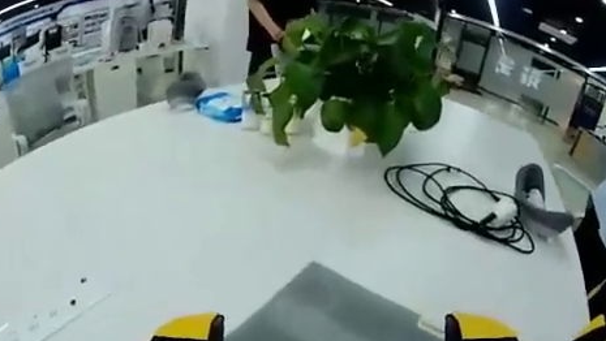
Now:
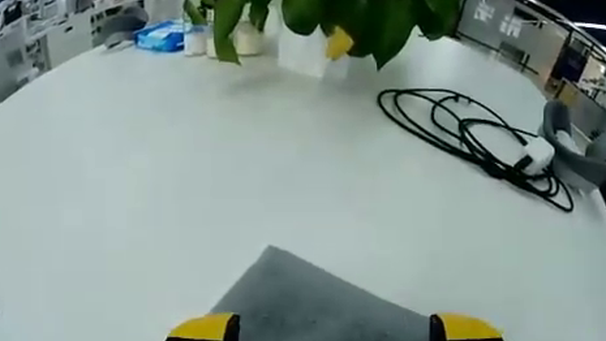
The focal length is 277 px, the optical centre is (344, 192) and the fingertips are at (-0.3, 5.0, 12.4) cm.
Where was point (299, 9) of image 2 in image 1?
[331, 115]
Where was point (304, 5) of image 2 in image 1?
[334, 113]
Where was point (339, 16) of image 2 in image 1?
[357, 120]
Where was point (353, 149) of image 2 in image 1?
[363, 211]
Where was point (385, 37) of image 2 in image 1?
[386, 134]
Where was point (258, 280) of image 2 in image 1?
[303, 283]
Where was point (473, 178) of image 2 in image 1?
[446, 232]
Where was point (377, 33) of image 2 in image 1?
[382, 131]
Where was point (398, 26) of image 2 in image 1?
[395, 127]
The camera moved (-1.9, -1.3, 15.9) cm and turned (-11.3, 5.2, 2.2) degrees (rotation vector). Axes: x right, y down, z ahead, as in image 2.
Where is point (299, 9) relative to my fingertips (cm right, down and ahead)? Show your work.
In image 1: (331, 115)
Lens distortion: too large to triangulate
Estimated depth ~ 23.7 cm
Right of the camera ~ -4.7 cm
Down from the camera ~ -18.8 cm
From the fingertips = (right, down, depth) - fingertips = (-4.7, -18.8, 23.7) - (-0.3, 5.0, 12.4) = (-4.4, -23.8, 11.3) cm
Between the fingers? no
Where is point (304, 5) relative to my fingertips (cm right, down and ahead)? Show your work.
In image 1: (334, 113)
Lens distortion: too large to triangulate
Estimated depth ~ 23.5 cm
Right of the camera ~ -4.1 cm
Down from the camera ~ -19.1 cm
From the fingertips = (right, down, depth) - fingertips = (-4.1, -19.1, 23.5) - (-0.3, 5.0, 12.4) = (-3.8, -24.1, 11.1) cm
Between the fingers? no
